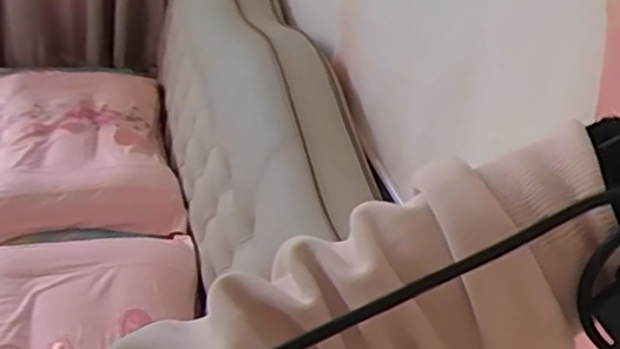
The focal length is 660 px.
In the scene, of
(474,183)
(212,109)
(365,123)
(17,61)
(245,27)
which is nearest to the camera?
(474,183)

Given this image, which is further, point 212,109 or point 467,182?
point 212,109

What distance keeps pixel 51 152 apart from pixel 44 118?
0.149 meters

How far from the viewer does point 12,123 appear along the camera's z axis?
1535 mm

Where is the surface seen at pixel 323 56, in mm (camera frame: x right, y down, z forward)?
(21, -186, 1038)

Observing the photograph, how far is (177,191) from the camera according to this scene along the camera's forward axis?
54.52 inches

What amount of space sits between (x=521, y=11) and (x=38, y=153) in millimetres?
1070

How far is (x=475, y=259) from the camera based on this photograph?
9.16 inches

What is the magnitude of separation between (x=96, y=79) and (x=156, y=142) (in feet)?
0.898

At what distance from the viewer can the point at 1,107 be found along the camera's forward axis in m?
1.576

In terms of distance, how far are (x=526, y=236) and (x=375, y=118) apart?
75.9cm

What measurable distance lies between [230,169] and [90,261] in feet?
1.038

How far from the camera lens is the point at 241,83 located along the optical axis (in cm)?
116.9

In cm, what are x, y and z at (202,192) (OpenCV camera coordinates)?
(-21.5, 3.7, 131.7)

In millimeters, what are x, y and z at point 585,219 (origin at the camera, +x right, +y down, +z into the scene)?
(99, 16, 237)

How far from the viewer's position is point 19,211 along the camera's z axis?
1.300 m

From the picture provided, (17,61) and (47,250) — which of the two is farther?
(17,61)

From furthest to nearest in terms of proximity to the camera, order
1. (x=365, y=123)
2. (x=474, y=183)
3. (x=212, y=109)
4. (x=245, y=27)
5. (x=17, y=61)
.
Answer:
1. (x=17, y=61)
2. (x=212, y=109)
3. (x=245, y=27)
4. (x=365, y=123)
5. (x=474, y=183)

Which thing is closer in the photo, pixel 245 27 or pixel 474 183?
pixel 474 183

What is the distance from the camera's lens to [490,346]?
0.850ft

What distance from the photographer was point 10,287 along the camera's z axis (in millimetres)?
1086

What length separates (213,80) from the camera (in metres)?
1.235

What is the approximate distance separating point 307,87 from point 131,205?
0.469 m
